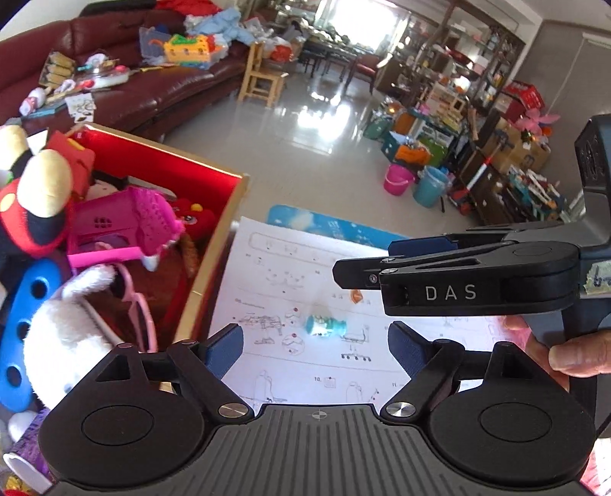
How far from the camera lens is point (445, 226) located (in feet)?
6.305

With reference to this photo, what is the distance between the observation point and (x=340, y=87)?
409.8 centimetres

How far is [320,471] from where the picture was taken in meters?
0.040

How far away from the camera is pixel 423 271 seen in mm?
114

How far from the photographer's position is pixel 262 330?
42.9cm

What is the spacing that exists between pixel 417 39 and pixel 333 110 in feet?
9.584

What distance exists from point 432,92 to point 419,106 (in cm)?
22.1

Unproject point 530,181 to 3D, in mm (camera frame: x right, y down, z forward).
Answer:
(1540, -566, 1578)

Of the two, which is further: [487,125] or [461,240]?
[487,125]

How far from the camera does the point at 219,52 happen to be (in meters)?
1.593

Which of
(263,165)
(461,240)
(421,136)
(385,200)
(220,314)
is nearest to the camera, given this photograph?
(461,240)

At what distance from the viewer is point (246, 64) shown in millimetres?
2114

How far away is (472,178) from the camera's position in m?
2.102

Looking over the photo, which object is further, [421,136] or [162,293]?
[421,136]

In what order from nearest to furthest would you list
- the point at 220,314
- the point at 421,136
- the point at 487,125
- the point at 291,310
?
the point at 220,314, the point at 291,310, the point at 487,125, the point at 421,136

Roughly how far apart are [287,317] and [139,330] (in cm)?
28.8

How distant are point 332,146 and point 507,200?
4.777 ft

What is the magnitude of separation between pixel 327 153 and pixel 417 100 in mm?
1445

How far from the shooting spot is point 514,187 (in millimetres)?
1647

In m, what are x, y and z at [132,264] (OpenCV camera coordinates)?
(-0.153, 0.004, 0.201)

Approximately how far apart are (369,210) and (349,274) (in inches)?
63.18

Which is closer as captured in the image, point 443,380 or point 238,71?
point 443,380

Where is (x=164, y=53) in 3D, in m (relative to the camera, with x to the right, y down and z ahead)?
(-1.083, -1.458, 1.409)
